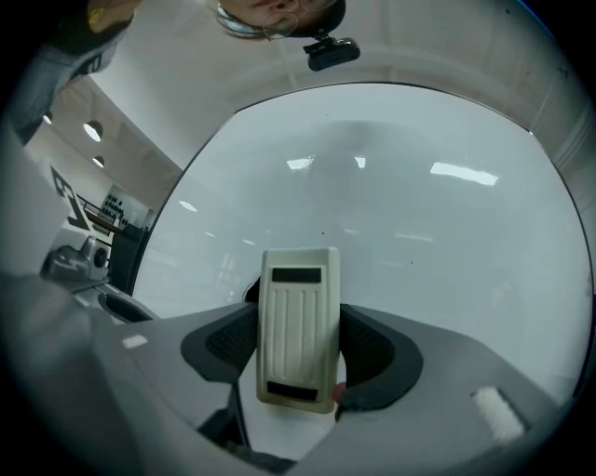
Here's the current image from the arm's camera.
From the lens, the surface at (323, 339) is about 0.057 m away.
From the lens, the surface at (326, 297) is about 0.066 m away.
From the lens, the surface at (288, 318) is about 0.064 m away.
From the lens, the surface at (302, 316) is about 0.064 m away.
